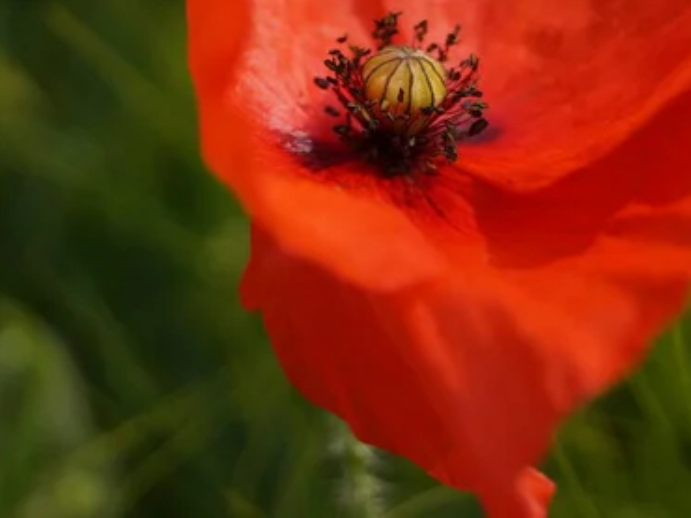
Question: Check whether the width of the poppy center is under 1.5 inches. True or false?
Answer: True

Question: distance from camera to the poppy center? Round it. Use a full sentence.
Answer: The camera is separated from the poppy center by 8 inches.

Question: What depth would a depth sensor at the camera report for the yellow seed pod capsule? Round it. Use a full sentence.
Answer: The distance from the camera to the yellow seed pod capsule is 8 inches.

